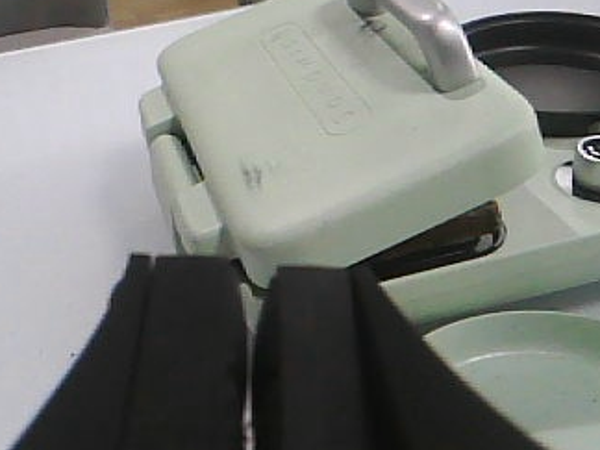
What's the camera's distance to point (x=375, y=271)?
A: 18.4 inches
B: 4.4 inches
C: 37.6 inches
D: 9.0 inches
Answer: A
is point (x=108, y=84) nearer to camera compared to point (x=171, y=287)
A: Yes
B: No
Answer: B
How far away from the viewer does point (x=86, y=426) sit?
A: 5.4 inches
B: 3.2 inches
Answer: B
